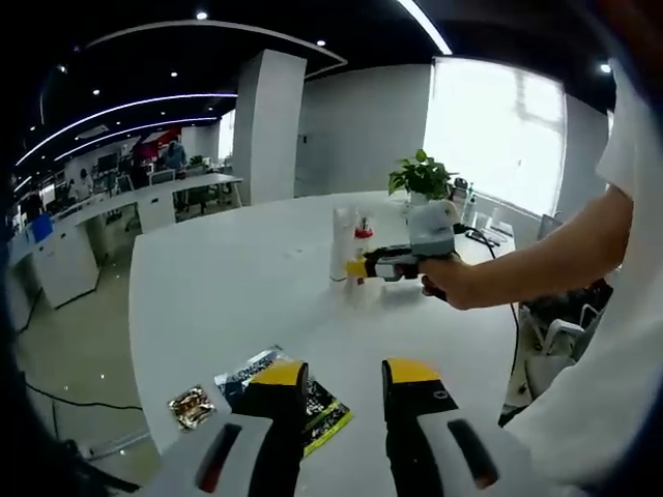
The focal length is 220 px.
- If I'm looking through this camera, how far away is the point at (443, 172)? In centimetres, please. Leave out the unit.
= 106
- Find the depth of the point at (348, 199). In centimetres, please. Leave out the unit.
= 133
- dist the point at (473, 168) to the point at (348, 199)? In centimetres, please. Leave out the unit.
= 166
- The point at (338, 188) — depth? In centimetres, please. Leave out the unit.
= 324
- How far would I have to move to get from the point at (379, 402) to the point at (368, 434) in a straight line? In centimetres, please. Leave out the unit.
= 5
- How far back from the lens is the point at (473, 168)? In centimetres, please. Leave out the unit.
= 193
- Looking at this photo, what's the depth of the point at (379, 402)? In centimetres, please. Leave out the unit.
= 24
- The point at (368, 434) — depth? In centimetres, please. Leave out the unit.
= 20
